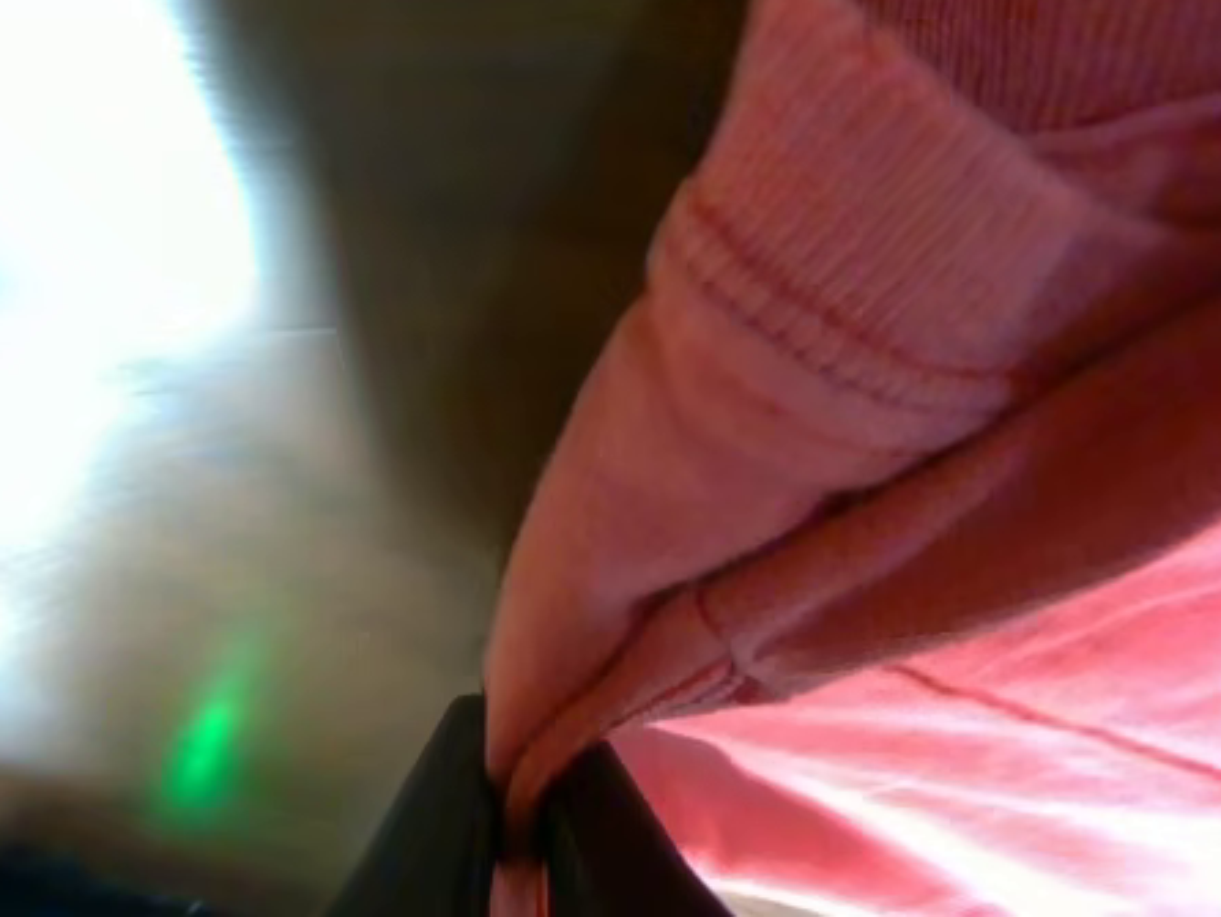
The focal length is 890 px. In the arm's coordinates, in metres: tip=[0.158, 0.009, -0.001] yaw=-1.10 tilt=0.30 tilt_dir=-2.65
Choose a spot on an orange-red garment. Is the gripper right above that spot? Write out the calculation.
Orange-red garment: pixel (1000, 338)
Where the gripper would land: (509, 624)
Gap right in the picture ≈ 0.034 m
Gap up in the picture ≈ 0.052 m
Picture right, in the arm's axes = (cos(yaw), sin(yaw)) = (cos(-1.10), sin(-1.10)) = (0.454, -0.891)
Picture up, in the arm's axes = (-sin(yaw), cos(yaw)) = (0.891, 0.454)
Move = gap right · picture right + gap up · picture up = 0.034 · (0.454, -0.891) + 0.052 · (0.891, 0.454) = (0.062, -0.007) m
Target = tip + move = (0.158, 0.009) + (0.062, -0.007) = (0.220, 0.002) m
Length of the move = √(0.062² + (-0.007)²) = 0.062 m
Lined up (within 0.02 m)? 0.062 ≥ 0.02, so no
